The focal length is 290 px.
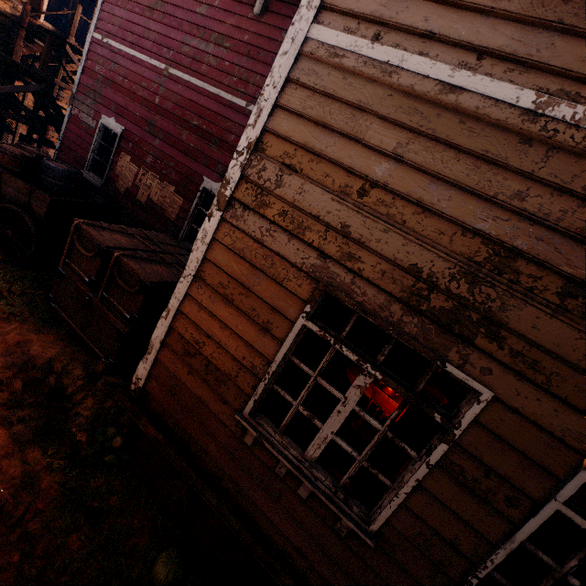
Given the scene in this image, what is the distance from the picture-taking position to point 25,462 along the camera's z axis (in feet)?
10.5

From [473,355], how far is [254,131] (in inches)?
98.9

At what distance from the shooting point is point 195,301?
2992 mm

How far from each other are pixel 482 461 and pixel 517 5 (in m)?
2.95

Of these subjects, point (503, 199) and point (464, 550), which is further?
point (464, 550)

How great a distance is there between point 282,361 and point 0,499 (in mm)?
3101

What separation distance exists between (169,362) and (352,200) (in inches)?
97.4

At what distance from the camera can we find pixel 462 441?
6.70ft

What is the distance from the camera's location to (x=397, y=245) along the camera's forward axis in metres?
2.16

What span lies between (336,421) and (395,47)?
291 centimetres

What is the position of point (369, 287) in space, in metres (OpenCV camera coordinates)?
(0.59, -0.05, 2.27)

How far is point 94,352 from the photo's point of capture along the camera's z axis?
4930 mm

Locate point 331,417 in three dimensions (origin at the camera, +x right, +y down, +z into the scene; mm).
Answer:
(328, 1047, 2473)

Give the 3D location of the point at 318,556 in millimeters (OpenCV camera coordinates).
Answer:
(218, 2279, 2537)

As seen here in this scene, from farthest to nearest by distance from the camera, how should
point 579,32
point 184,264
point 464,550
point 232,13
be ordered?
1. point 232,13
2. point 184,264
3. point 464,550
4. point 579,32

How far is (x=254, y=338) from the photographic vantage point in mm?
2709

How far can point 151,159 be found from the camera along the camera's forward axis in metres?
7.12

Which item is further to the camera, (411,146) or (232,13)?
(232,13)

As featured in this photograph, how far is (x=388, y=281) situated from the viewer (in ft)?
7.23

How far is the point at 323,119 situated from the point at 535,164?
149 centimetres

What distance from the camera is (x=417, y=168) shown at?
6.86 feet

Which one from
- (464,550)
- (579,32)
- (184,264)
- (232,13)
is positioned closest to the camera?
(579,32)

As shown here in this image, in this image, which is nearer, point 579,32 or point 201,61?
point 579,32
